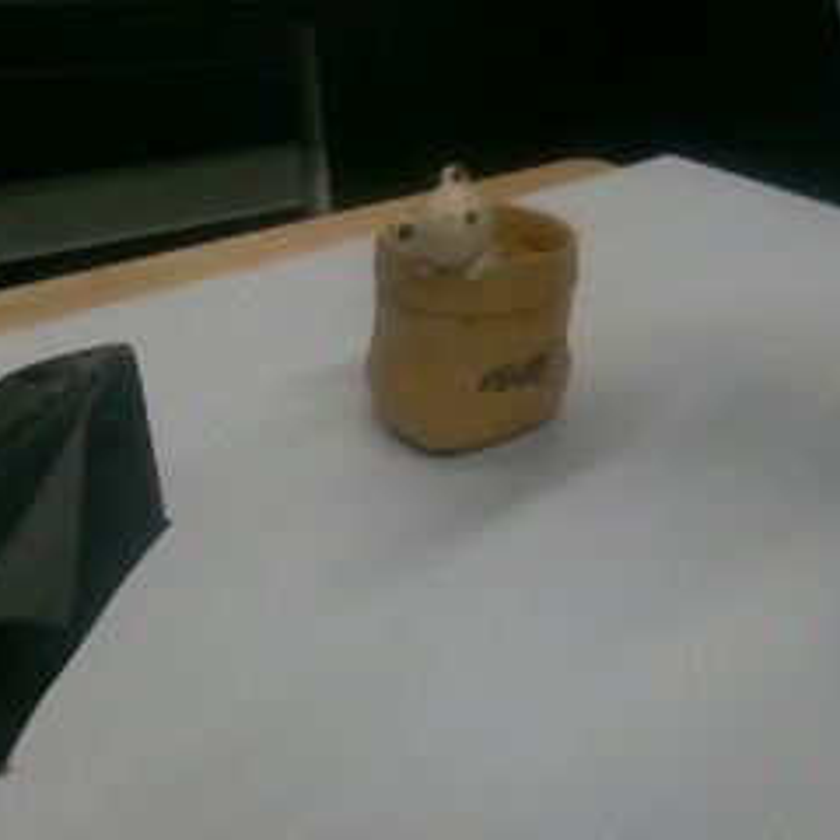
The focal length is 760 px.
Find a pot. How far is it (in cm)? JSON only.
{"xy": [474, 330], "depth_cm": 26.8}
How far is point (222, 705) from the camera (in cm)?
20.2
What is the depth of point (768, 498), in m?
0.284
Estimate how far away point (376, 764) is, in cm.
19.0
